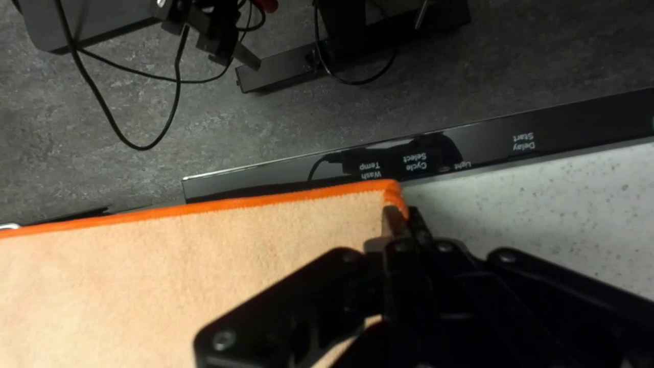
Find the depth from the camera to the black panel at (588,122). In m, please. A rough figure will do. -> About 0.23 metres.
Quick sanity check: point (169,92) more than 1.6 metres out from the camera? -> No.
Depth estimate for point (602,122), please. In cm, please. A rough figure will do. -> About 23 centimetres.
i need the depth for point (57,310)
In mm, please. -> About 213 millimetres.
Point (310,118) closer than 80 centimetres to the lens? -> No.
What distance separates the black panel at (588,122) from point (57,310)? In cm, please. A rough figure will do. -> About 33 centimetres.
